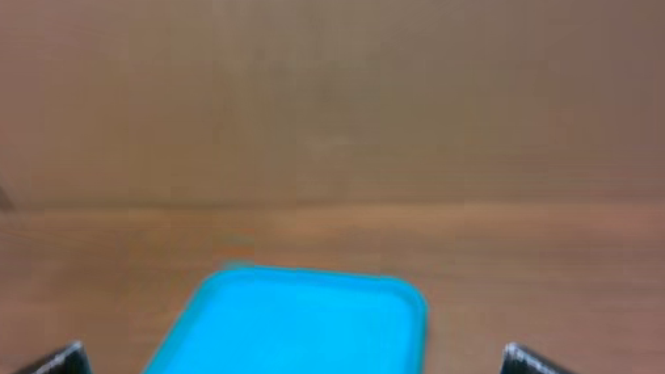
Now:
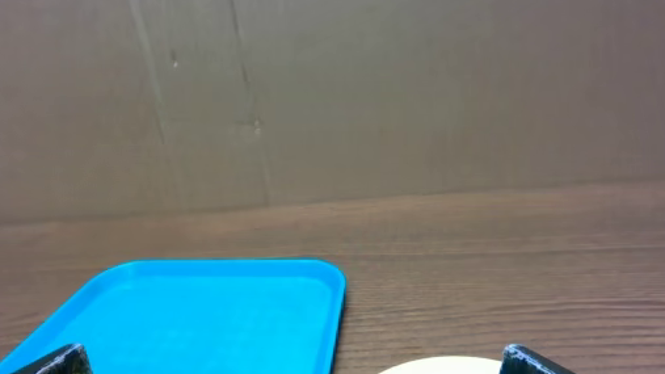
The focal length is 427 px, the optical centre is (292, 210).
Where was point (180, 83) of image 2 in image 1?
[264, 96]
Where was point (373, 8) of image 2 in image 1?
[458, 31]
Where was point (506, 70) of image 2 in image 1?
[593, 92]
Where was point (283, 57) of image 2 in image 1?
[365, 75]
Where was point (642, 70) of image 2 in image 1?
out of view
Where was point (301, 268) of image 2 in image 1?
[383, 287]
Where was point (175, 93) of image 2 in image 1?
[259, 105]
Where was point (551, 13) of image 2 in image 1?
[651, 37]
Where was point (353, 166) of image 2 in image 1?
[428, 173]
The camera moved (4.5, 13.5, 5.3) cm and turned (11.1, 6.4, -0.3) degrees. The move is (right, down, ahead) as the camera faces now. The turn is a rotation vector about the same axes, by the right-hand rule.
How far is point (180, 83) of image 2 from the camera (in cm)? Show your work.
Same point in image 1: (264, 96)
Lens distortion: small
Corrected for the turn = (264, 96) rotated by (-11.1, -6.4, 0.3) degrees = (217, 180)
Disparity in y = 180 - 83 = 97 px
Pixels from centre = 180 - 210 = -30 px
Depth = (focal length * move down - pixels from centre * move ahead) / disparity = (427 * 13.5 - (-30) * 5.3) / 97 = (5764.5 - (-159)) / 97 = 5923.5 / 97 = 61.1 cm
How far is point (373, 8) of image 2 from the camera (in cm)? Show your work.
Same point in image 1: (458, 31)
Lens distortion: small
Corrected for the turn = (458, 31) rotated by (-11.1, -6.4, 0.3) degrees = (398, 127)
Disparity in y = 127 - 8 = 119 px
Pixels from centre = 127 - 210 = -83 px
Depth = (focal length * move down - pixels from centre * move ahead) / disparity = (427 * 13.5 - (-83) * 5.3) / 119 = (5764.5 - (-439.9)) / 119 = 6204.4 / 119 = 52.1 cm
